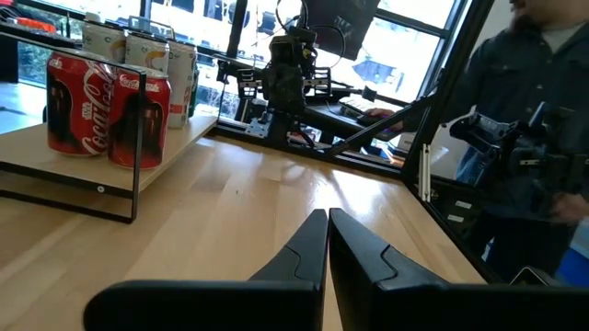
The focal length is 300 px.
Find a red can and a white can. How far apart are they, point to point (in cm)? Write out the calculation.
Red can: at (125, 111), depth ≈ 34.2 cm
White can: at (182, 50), depth ≈ 50.9 cm
Difference in the image plane ≈ 13.8 cm
Depth difference = 50.9 − 34.2 = 16.7 cm
Straight-line distance = √(difference in the image plane² + depth difference²) = √(13.8² + 16.7²) = 21.7 cm
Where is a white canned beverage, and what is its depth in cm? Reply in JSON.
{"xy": [105, 39], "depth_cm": 41.0}
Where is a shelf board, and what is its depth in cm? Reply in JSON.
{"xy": [25, 152], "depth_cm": 35.1}
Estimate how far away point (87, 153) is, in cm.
37.0
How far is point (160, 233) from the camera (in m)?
0.352
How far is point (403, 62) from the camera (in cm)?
271.3
